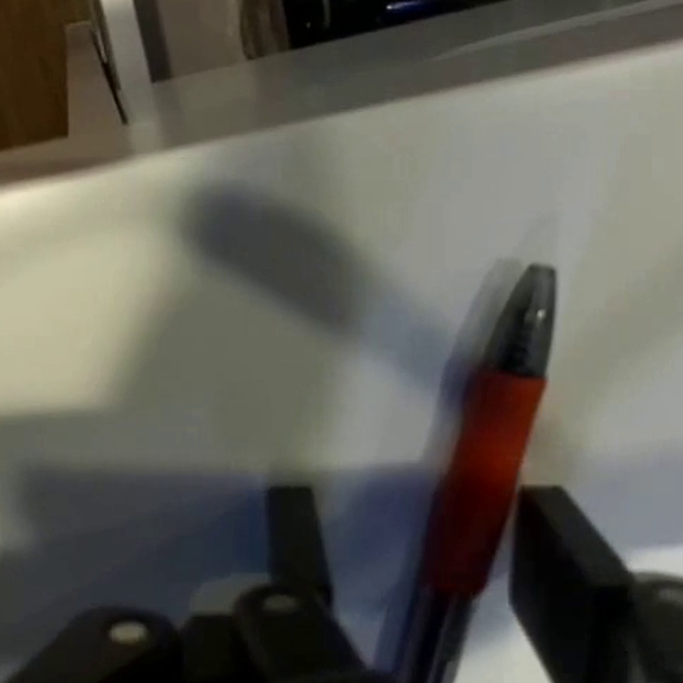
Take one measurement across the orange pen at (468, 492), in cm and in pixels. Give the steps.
Real span ≈ 1.2 cm
Edge pixels: (439, 483), (511, 506)
Apparent span = √((511 − 439)² + (506 − 483)²) = 76 px
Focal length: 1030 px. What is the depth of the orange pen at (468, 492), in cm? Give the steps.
Depth = focal length × real span ÷ apparent span = 1030 × 1.2 ÷ 76 = 16.3 cm
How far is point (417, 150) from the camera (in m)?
0.147
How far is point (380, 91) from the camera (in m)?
0.147
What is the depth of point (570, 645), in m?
0.147
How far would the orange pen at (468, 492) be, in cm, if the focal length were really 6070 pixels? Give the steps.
Depth = focal length × real span ÷ apparent span = 6070 × 1.2 ÷ 76 = 95.8 cm
